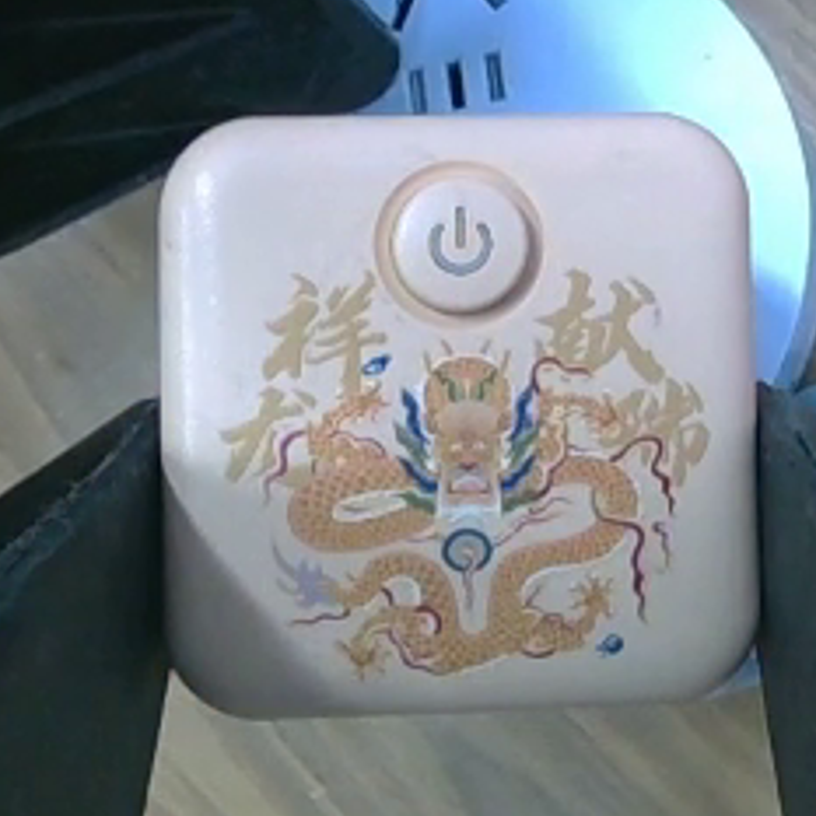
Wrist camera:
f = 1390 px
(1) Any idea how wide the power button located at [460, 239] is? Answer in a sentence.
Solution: I'd say 1.3 cm.
